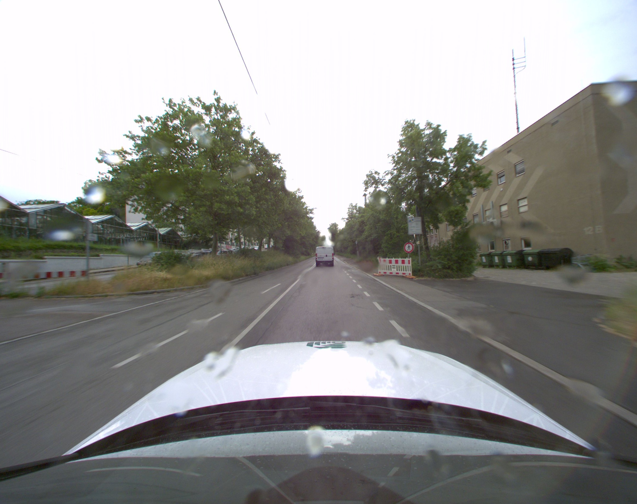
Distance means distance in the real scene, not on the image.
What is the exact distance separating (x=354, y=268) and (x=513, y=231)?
45.8ft

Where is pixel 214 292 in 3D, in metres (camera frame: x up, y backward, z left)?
(-1.76, -10.16, 4.62)

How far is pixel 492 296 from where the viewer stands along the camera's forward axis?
24.1 ft

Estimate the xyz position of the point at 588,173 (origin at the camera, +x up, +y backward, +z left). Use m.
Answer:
(4.50, -14.20, -15.85)

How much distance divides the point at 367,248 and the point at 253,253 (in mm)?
16555

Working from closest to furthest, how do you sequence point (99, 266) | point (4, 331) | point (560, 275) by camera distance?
1. point (4, 331)
2. point (560, 275)
3. point (99, 266)

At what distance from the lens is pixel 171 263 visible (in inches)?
531

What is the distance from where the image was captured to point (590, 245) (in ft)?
47.2

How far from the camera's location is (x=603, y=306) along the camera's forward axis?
13.2ft

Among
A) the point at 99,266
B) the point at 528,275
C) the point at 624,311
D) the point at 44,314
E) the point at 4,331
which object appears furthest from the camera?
the point at 99,266

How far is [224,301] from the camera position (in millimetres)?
7999

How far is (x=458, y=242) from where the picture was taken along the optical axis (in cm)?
1315

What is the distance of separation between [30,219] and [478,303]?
117 feet

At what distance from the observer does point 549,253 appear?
1585cm

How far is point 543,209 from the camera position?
17.4m

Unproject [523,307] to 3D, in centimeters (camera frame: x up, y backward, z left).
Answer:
(-136, -580, -487)

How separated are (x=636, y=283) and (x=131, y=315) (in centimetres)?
1224

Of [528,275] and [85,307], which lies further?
[528,275]

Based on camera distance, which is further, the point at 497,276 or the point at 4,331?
the point at 497,276

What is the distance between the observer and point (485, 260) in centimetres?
2190

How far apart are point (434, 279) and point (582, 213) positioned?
1131cm

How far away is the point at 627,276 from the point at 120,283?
1606 centimetres

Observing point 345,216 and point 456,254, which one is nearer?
point 456,254
